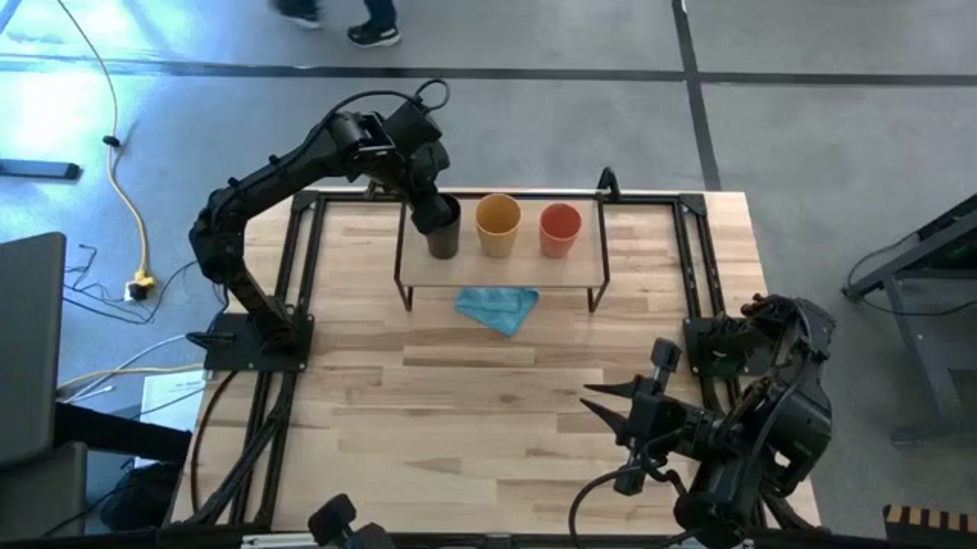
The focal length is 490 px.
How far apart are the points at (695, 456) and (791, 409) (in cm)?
11.7
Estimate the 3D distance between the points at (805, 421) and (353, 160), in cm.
60.0
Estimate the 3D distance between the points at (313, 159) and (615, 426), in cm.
51.6
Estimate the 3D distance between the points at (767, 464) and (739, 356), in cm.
47.4
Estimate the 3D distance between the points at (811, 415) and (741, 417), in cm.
5.8
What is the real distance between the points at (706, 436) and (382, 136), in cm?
56.1
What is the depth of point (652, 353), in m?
0.556
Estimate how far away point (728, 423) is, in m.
0.465
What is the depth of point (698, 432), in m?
0.511
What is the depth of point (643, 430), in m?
0.488
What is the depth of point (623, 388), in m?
0.574
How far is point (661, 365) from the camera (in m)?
0.548
